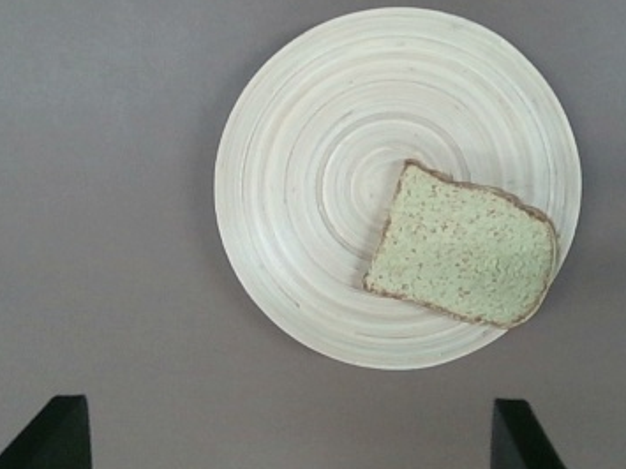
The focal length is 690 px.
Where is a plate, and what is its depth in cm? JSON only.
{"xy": [376, 89], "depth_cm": 58.1}
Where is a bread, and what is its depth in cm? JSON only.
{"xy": [471, 253], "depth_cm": 56.9}
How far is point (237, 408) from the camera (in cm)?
63.2
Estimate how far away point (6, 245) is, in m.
0.616
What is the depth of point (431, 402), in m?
0.631
